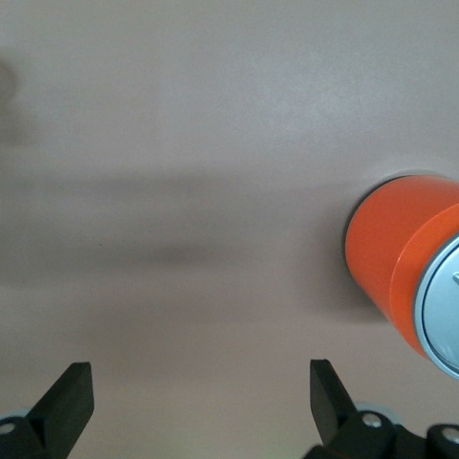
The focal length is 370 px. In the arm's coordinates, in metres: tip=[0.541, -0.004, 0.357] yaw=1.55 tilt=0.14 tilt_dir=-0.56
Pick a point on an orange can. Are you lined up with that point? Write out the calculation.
Orange can: at (434, 277)
Going straight down, the gripper lands at: (234, 212)
Gap right in the image ≈ 0.179 m
Gap up in the image ≈ -0.018 m
Image right, in the arm's axes = (cos(yaw), sin(yaw)) = (cos(1.55), sin(1.55)) = (0.021, 1.000)
Image up, in the arm's axes = (-sin(yaw), cos(yaw)) = (-1.000, 0.021)
Move = gap right × image right + gap up × image up = 0.179 × (0.021, 1.000) + (-0.018) × (-1.000, 0.021) = (0.022, 0.179) m
Goal = tip + move = (0.541, -0.004) + (0.022, 0.179) = (0.563, 0.175) m
Length of the move = √(0.022² + 0.179²) = 0.180 m
Lined up (within 0.02 m)? 0.180 ≥ 0.02, so no
